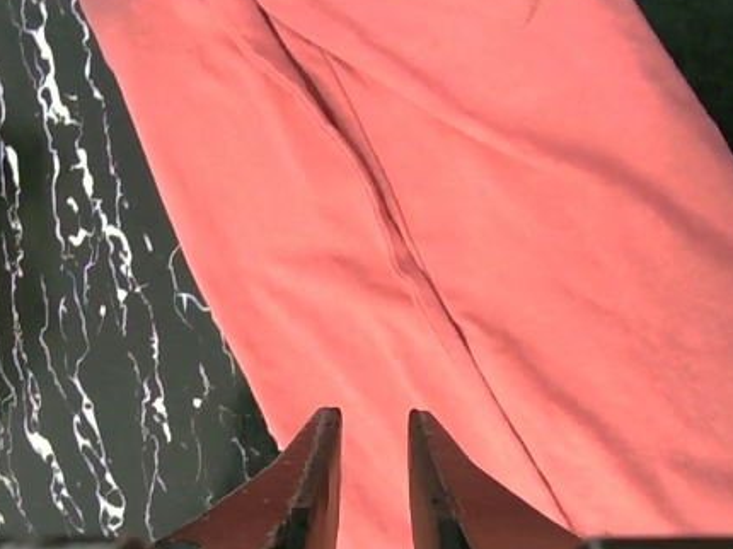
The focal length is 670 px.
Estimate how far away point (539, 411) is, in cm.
27.5
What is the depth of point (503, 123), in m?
0.263
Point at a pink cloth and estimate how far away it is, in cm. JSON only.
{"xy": [454, 196], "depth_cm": 27.9}
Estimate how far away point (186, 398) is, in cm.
38.1
